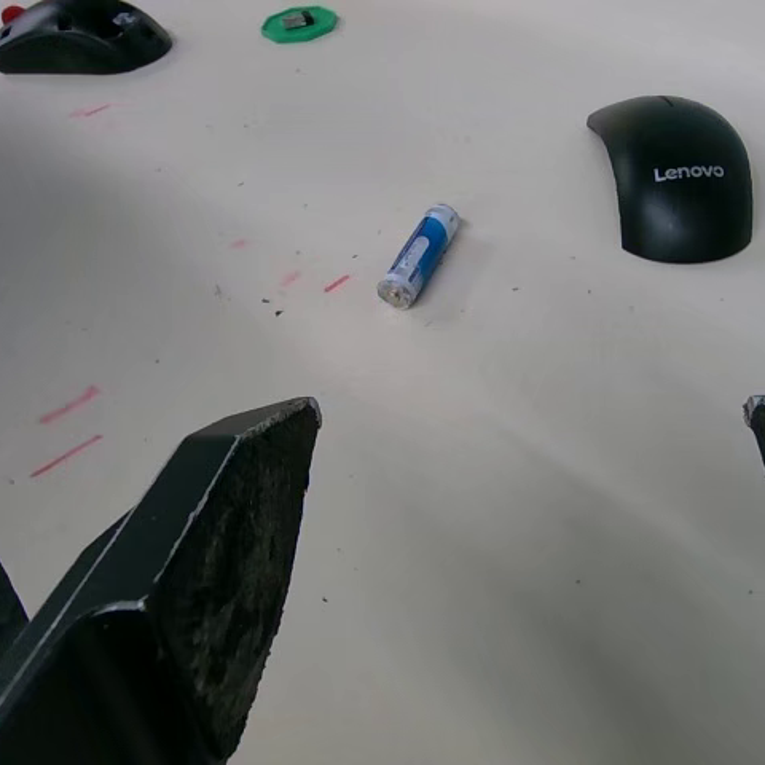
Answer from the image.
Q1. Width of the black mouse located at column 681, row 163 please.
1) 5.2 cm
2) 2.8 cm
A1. 1)

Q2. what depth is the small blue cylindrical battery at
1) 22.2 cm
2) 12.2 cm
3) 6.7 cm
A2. 1)

